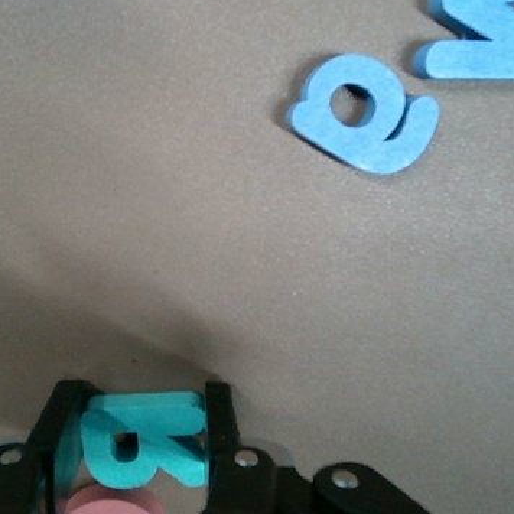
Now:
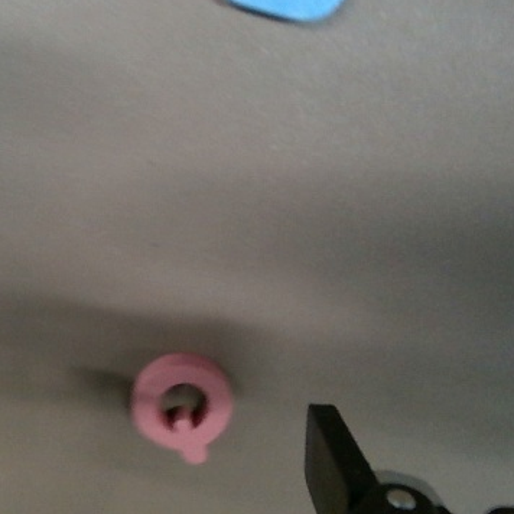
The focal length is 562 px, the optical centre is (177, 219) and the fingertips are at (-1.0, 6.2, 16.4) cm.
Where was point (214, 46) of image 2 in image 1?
[259, 169]
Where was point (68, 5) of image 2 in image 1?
[113, 80]
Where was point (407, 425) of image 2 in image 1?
out of view
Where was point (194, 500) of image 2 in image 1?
out of view
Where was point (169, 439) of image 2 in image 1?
out of view
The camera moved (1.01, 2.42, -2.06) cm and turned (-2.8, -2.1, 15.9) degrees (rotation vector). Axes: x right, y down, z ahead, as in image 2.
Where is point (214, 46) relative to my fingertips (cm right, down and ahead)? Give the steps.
In image 1: (259, 169)
Lens distortion: small
Corrected for the turn = (259, 169) rotated by (2.8, 2.1, -15.9) degrees = (260, 117)
Disparity in y = 117 − 46 = 71 px
Pixels from centre = 117 − 219 = -102 px
Depth = (focal length × move down − pixels from centre × move ahead) ÷ disparity = (562 × 2.42 − (-102) × (-2.06)) ÷ 71 = (1360.04 − 210.12) ÷ 71 = 1149.92 ÷ 71 = 16.2 cm
Right of the camera = (x − centre x) × depth ÷ focal length = (214 − 177) × 16.2 ÷ 562 = 1.1 cm
Down from the camera = (y − centre y) × depth ÷ focal length = (46 − 219) × 16.2 ÷ 562 = -5.0 cm
Offset = (right, down, depth) − fingertips = (1.1, -5.0, 16.2) − (-1.0, 6.2, 16.4) = (2.1, -11.2, -0.2) cm
Between the fingers? no
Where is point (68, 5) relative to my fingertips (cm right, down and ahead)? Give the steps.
In image 1: (113, 80)
Lens distortion: small
Corrected for the turn = (113, 80) rotated by (2.8, 2.1, -15.9) degrees = (93, 72)
Disparity in y = 72 − 5 = 67 px
Pixels from centre = 72 − 219 = -147 px
Depth = (focal length × move down − pixels from centre × move ahead) ÷ disparity = (562 × 2.42 − (-147) × (-2.06)) ÷ 67 = (1360.04 − 302.82) ÷ 67 = 1057.22 ÷ 67 = 15.8 cm
Right of the camera = (x − centre x) × depth ÷ focal length = (68 − 177) × 15.8 ÷ 562 = -3.1 cm
Down from the camera = (y − centre y) × depth ÷ focal length = (5 − 219) × 15.8 ÷ 562 = -6.0 cm
Offset = (right, down, depth) − fingertips = (-3.1, -6.0, 15.8) − (-1.0, 6.2, 16.4) = (-2.1, -12.2, -0.6) cm
Between the fingers? no
